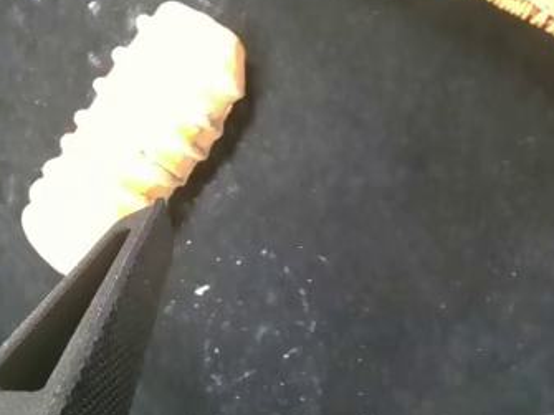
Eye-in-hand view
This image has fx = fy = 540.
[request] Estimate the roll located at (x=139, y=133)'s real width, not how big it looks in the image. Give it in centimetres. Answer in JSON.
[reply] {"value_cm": 6.7}
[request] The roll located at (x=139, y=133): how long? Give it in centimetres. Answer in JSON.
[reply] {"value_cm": 15.1}
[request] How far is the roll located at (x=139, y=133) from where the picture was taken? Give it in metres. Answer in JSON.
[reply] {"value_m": 0.263}
